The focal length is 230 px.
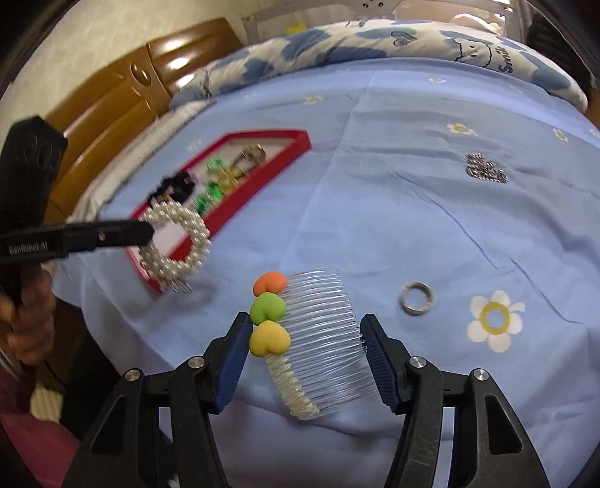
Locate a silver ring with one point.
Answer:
(416, 298)

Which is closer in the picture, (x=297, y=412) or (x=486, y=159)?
(x=297, y=412)

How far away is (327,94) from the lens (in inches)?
17.29

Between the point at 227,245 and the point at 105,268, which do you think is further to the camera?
the point at 105,268

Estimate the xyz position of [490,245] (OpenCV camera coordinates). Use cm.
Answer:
(15.4, -1.0, 14.6)

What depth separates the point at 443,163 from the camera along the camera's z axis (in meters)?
0.219

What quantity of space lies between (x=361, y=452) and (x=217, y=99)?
115.1 centimetres

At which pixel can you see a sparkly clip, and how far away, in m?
[483, 169], 0.200 m

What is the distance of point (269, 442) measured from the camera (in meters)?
0.109

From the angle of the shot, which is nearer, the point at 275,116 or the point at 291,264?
the point at 291,264

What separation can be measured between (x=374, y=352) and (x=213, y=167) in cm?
36.8

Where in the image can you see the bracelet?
(176,240)

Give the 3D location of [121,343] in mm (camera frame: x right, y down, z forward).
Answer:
(-213, 99, 191)

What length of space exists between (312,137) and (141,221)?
0.280 meters

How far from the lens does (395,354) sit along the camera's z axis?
79 millimetres

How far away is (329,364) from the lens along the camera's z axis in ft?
0.328

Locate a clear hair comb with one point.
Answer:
(322,330)

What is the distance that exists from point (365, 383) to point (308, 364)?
0.106ft

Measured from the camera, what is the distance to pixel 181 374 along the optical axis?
66mm

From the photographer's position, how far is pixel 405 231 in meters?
0.181

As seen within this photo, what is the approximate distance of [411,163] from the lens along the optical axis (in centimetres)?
23.2
